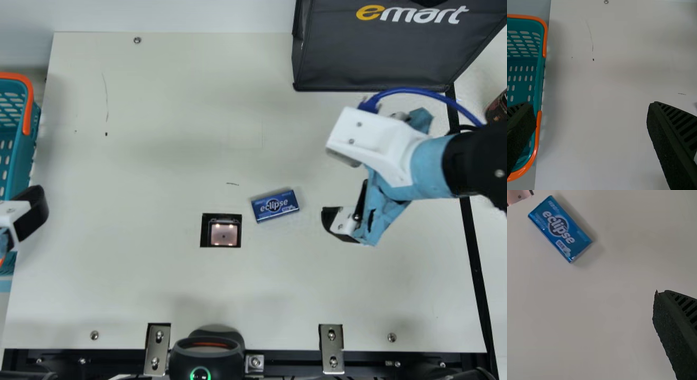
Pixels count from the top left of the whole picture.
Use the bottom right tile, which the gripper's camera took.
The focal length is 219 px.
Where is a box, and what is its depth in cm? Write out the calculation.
Position in the image: (559, 229)
Edge pixels: (538, 205), (582, 253)
Size in pixels = √((582 − 538)² + (253 − 205)²) = 65 px
Physical size ≈ 7.5 cm
Depth = focal length × physical size ÷ size in pixels = 219 × 7.5 ÷ 65 = 25.3 cm
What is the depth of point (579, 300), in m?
0.28
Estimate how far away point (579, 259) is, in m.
0.27
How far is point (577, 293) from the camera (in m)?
0.28
